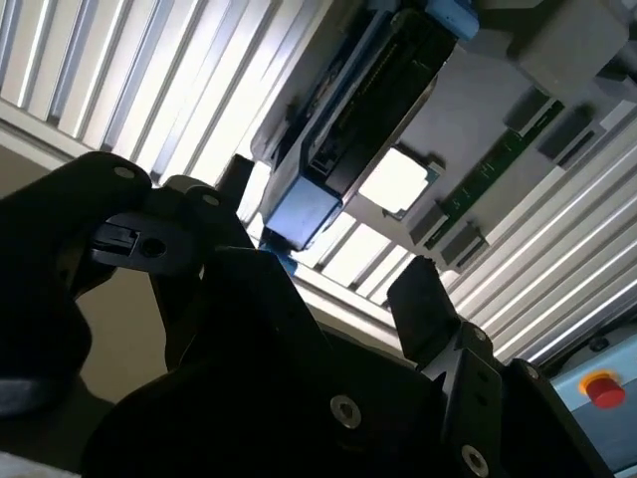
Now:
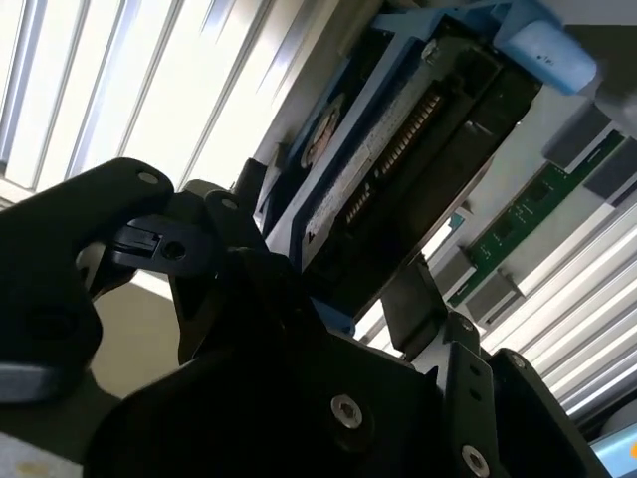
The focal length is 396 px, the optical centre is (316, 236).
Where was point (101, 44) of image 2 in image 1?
[145, 23]
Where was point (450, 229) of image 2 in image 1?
[426, 183]
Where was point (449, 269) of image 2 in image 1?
[426, 219]
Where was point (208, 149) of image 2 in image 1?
[228, 113]
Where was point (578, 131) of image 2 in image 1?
[531, 102]
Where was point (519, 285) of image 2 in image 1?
[486, 236]
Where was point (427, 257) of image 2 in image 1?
[408, 207]
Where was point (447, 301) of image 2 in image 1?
[424, 245]
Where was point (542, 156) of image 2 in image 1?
[504, 124]
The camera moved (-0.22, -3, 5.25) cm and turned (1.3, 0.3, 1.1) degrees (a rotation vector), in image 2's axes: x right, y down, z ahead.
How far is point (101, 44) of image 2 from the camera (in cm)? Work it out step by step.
Match in image 1: (145, 23)
Lens distortion: small
Without the rotation = (145, 23) rotated by (-1.3, -0.3, -1.1) degrees = (141, 37)
Disparity in x = 141 - 101 = 40 px
Pixels from centre = 141 - 316 = -175 px
Depth = (focal length * move right - pixels from centre * move ahead) / disparity = (396 * (-0.22) - (-175) * 5.25) / 40 = (-87.12 - (-918.75)) / 40 = 831.63 / 40 = 20.8 cm
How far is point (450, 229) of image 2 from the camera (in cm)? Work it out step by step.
Match in image 1: (426, 183)
Lens distortion: small
Without the rotation = (426, 183) rotated by (-1.3, -0.3, -1.1) degrees = (423, 190)
Disparity in y = 190 - 229 = -39 px
Pixels from centre = 190 - 236 = -46 px
Depth = (focal length * move down - pixels from centre * move ahead) / disparity = (396 * (-3) - (-46) * 5.25) / (-39) = (-1188 - (-241.5)) / (-39) = -946.5 / (-39) = 24.3 cm
